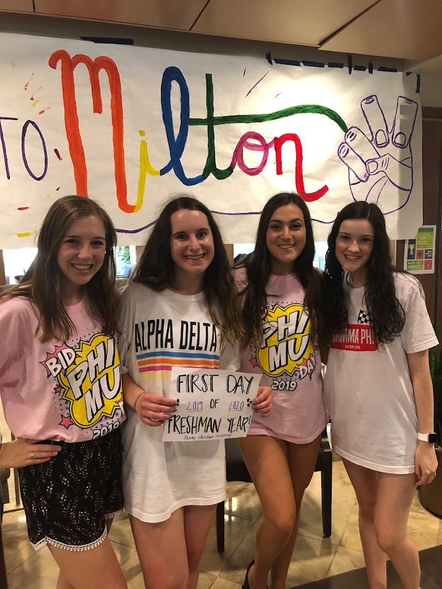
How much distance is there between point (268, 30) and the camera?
1590 millimetres

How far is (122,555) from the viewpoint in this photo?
1.95 metres

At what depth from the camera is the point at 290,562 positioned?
6.21ft

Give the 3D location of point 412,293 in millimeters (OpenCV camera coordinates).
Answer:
(627, -2, 1400)

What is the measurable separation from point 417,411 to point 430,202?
55.2 inches

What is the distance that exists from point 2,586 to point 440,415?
2.03 meters

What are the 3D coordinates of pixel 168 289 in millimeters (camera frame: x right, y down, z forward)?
(-155, -14, 1266)

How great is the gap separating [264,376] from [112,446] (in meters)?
0.53

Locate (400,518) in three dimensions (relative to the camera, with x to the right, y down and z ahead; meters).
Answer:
(0.58, 0.72, 1.38)

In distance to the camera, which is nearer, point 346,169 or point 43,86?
point 43,86

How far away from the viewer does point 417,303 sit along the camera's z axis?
1.39 m

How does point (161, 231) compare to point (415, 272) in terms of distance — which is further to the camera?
point (415, 272)

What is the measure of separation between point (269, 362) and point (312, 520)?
49.7 inches

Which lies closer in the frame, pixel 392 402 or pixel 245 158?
pixel 392 402

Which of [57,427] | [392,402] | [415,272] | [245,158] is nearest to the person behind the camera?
[57,427]

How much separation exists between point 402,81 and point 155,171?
4.05ft

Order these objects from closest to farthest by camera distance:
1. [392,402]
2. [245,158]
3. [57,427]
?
[57,427] < [392,402] < [245,158]

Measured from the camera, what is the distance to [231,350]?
1.34 metres

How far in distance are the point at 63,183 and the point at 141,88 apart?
47 centimetres

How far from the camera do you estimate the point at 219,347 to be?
4.19 feet

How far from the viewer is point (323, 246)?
2.02m

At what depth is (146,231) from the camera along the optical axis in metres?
1.71

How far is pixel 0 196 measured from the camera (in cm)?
153
